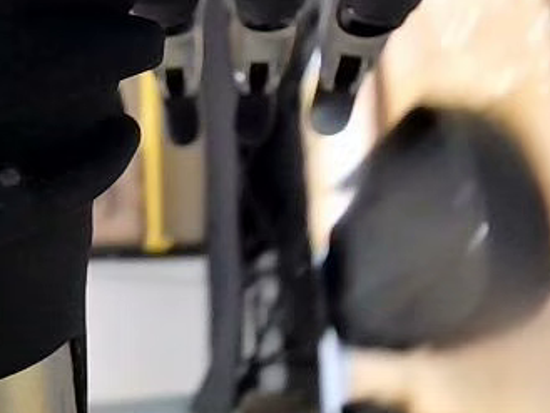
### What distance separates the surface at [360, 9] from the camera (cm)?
11.1

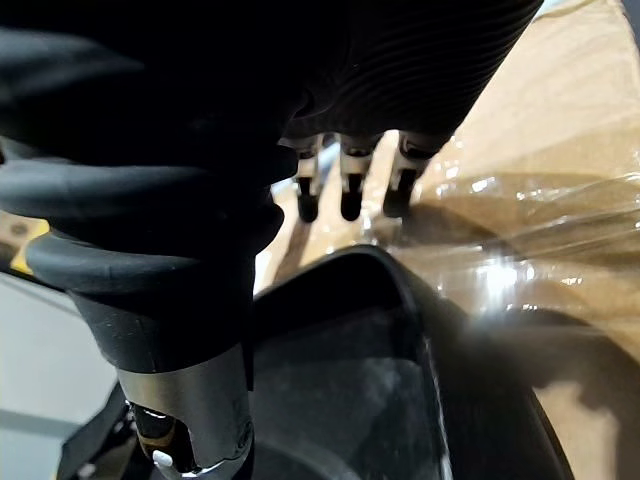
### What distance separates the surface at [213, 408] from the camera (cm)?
6.8

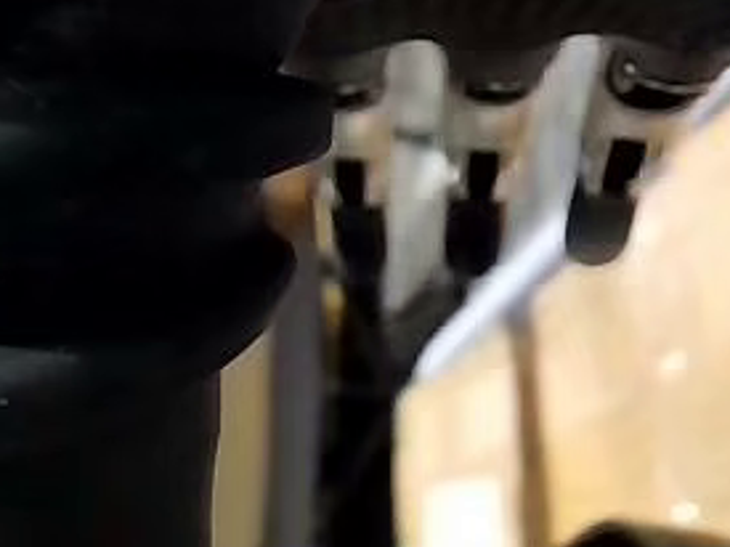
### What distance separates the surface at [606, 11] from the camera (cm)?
10.0

